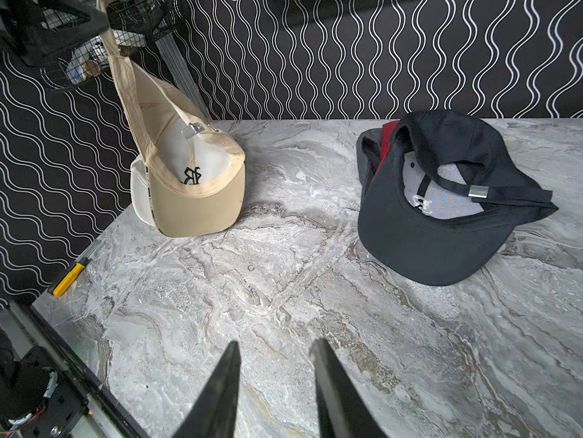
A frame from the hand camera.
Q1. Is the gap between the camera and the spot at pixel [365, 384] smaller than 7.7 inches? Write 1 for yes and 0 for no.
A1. 0

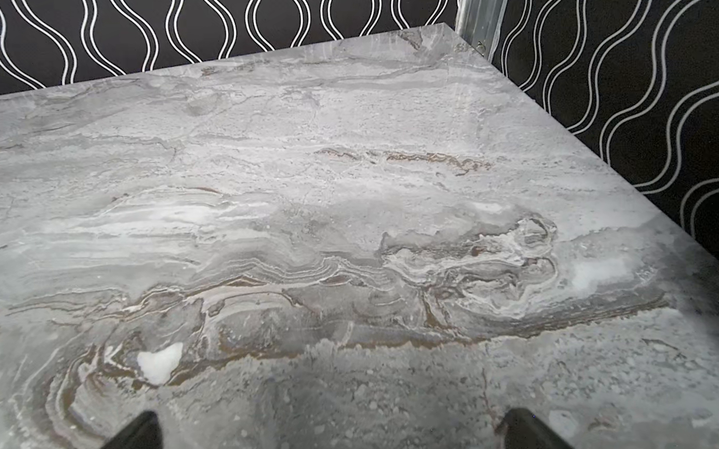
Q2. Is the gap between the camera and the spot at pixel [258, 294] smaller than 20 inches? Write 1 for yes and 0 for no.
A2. 1

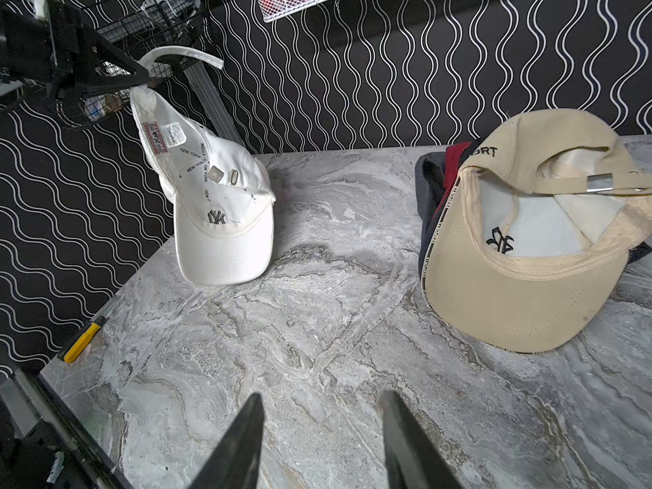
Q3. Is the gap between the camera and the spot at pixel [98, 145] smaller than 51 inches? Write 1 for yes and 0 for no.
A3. 1

